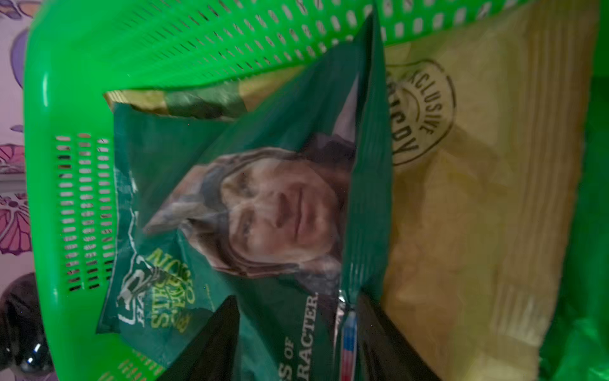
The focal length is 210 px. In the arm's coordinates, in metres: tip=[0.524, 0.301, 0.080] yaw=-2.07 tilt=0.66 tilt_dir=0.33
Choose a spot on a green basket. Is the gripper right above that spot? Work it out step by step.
Green basket: pixel (113, 44)
Going straight down, the gripper lands at: (305, 303)
Gap right in the picture ≈ -0.120 m
Gap up in the picture ≈ 0.130 m
Picture right, in the arm's axes = (cos(yaw), sin(yaw)) = (cos(-2.07), sin(-2.07)) = (-0.479, -0.878)
Picture up, in the arm's axes = (-sin(yaw), cos(yaw)) = (0.878, -0.479)
Move = gap right × picture right + gap up × picture up = -0.120 × (-0.479, -0.878) + 0.130 × (0.878, -0.479) = (0.172, 0.043) m
New position = tip + move = (0.524, 0.301) + (0.172, 0.043) = (0.696, 0.344) m
Distance to move = √(0.172² + 0.043²) = 0.177 m
Lined up (within 0.02 m)? 0.177 ≥ 0.02, so no
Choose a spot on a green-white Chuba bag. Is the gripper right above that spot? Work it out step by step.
Green-white Chuba bag: pixel (254, 201)
Going straight down, the gripper lands at: (305, 303)
Gap right in the picture ≈ -0.024 m
Gap up in the picture ≈ 0.044 m
Picture right, in the arm's axes = (cos(yaw), sin(yaw)) = (cos(-2.07), sin(-2.07)) = (-0.479, -0.878)
Picture up, in the arm's axes = (-sin(yaw), cos(yaw)) = (0.878, -0.479)
Move = gap right × picture right + gap up × picture up = -0.024 × (-0.479, -0.878) + 0.044 × (0.878, -0.479) = (0.050, 0.000) m
New position = tip + move = (0.524, 0.301) + (0.050, 0.000) = (0.574, 0.301) m
Distance to move = √(0.050² + 0.000²) = 0.050 m
Lined up (within 0.02 m)? 0.050 ≥ 0.02, so no
